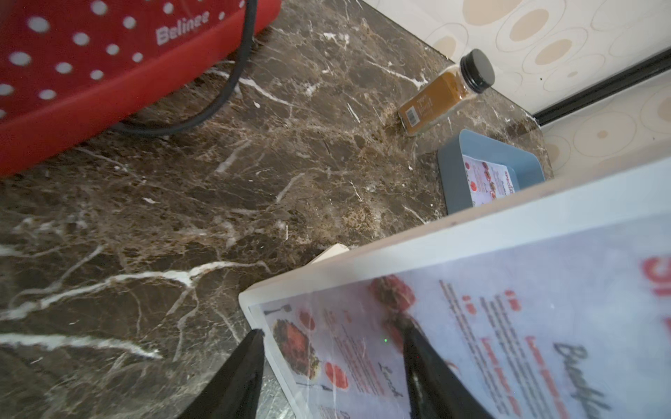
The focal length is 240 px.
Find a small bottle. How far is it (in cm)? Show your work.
Pixel: (467, 77)
Endpoints: (435, 78), (456, 109)
Size in the image = sqrt((456 - 435)**2 + (109 - 78)**2) = 37 px
True size ~ 4.2 cm
Distance from the camera = focal length * true size / size in the image = 240 * 4.2 / 37 = 27.2 cm
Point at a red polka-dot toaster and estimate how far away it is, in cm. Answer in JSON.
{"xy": [94, 58], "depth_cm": 12.3}
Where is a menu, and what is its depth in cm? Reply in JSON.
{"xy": [543, 320], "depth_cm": 6.5}
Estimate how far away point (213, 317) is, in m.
0.170
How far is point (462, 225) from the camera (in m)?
0.071
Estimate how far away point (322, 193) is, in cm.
24.0
